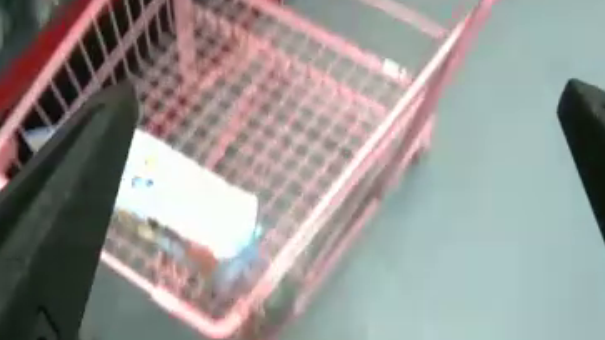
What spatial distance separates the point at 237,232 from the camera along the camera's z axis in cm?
53.9

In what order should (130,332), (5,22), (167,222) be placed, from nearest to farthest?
1. (167,222)
2. (5,22)
3. (130,332)

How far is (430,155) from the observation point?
4.020 ft

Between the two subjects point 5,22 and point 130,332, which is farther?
point 130,332

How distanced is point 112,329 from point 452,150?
80.5cm

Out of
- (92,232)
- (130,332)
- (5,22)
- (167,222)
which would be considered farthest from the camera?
(130,332)

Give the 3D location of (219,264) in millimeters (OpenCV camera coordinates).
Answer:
(-87, 94, 559)

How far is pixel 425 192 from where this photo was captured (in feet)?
3.956

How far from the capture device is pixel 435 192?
1208 mm

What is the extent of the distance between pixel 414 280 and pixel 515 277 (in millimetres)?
219

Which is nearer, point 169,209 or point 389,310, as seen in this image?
point 169,209

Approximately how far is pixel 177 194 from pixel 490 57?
0.988 meters

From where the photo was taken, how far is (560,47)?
131.4cm

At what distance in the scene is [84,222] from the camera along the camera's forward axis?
98mm

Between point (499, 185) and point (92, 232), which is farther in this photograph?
point (499, 185)

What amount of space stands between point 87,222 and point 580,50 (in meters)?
1.445

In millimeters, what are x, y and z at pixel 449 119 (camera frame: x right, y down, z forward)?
(331, -117, 1251)

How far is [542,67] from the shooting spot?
129.8 centimetres

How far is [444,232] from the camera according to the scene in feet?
3.896

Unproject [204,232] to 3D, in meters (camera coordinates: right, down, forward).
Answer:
(-0.099, 0.061, 0.539)

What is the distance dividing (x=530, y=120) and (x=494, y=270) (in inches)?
14.19

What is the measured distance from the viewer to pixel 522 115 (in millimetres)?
1264

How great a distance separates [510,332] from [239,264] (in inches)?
31.37
